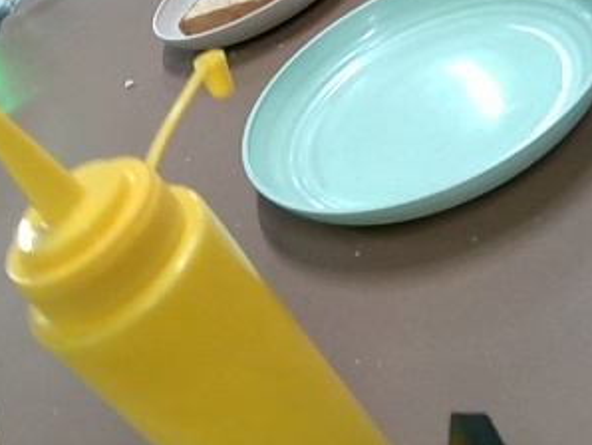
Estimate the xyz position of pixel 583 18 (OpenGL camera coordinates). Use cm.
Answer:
(14.1, 10.0, -37.0)

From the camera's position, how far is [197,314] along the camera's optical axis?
166 mm

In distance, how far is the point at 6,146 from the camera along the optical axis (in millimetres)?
154

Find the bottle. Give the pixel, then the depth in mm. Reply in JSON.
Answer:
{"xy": [205, 390], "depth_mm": 174}

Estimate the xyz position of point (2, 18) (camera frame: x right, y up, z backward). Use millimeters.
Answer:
(-415, 288, -1055)

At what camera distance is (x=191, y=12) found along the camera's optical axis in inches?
24.48

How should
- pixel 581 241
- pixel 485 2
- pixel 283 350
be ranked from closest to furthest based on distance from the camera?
pixel 283 350, pixel 581 241, pixel 485 2

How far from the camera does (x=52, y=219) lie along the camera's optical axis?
0.526 ft

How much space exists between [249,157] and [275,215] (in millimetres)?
33

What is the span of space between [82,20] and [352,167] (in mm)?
570

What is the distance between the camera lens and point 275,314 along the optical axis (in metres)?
0.19

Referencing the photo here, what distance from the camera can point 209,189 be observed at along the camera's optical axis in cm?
45.1

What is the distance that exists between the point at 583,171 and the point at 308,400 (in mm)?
179

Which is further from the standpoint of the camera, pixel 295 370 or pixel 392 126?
pixel 392 126

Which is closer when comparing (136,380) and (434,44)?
(136,380)

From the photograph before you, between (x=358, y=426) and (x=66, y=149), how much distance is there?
0.45 m

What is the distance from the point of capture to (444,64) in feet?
1.36

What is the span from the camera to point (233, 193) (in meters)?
0.44
